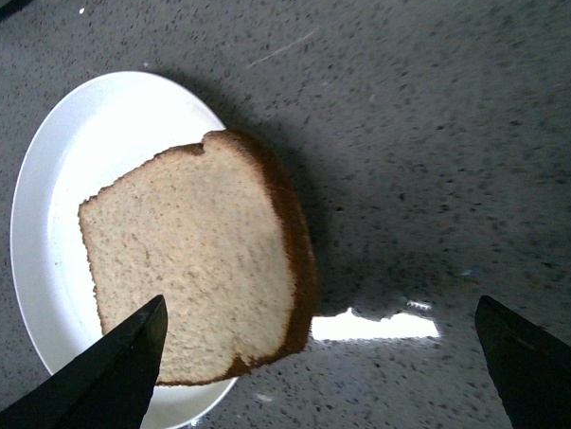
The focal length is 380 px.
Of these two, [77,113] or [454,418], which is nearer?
[454,418]

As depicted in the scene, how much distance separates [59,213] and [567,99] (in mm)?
267

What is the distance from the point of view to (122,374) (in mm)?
76

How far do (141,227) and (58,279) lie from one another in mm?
104

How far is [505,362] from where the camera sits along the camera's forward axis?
0.289ft

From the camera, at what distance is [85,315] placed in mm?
232

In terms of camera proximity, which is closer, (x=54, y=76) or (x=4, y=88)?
(x=54, y=76)

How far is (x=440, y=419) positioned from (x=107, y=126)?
0.712 ft

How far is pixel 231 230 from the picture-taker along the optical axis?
14.6 cm

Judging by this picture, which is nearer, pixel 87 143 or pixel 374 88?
pixel 374 88

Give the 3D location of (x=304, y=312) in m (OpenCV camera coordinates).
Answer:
(0.007, 0.034, 0.131)

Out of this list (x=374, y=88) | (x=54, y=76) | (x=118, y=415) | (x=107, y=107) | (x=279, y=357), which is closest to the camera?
(x=118, y=415)

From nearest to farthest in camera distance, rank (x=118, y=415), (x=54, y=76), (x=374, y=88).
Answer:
(x=118, y=415) < (x=374, y=88) < (x=54, y=76)

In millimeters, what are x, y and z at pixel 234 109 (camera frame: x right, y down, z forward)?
(-25, -51, 184)

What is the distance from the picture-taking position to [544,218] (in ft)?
0.419

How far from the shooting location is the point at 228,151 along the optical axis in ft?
0.476

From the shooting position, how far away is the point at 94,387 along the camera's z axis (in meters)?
0.066

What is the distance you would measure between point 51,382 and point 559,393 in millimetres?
97

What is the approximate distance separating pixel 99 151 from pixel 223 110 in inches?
3.38

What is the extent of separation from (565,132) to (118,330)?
5.77 inches

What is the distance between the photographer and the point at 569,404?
7.1cm

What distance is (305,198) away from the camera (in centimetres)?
16.8

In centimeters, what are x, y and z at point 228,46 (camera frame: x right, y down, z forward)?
(-2.8, -8.2, 18.5)
